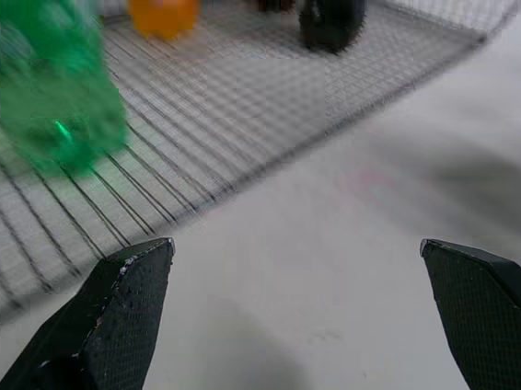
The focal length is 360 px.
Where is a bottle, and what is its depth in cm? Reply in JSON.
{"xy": [162, 18], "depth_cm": 31.1}
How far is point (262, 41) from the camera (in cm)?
33.8
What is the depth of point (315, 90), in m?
0.28
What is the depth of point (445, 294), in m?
0.09
